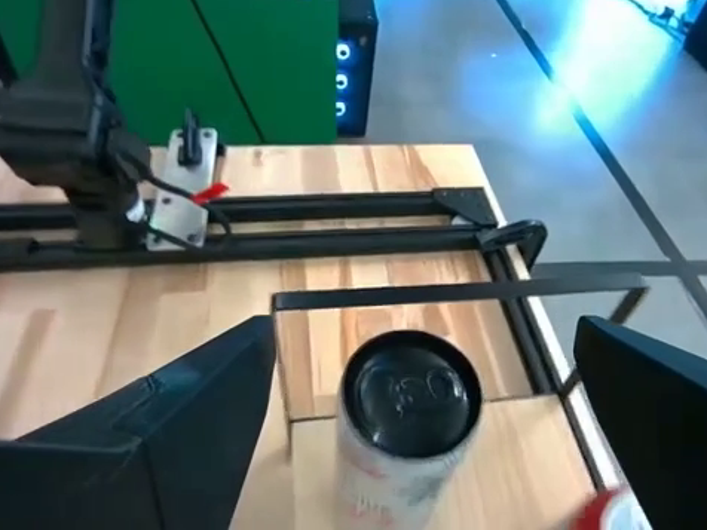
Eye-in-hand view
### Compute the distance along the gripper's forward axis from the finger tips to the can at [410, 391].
6.0 cm

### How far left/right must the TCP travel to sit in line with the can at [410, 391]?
0.4 cm to the left

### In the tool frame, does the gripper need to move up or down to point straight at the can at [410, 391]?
down

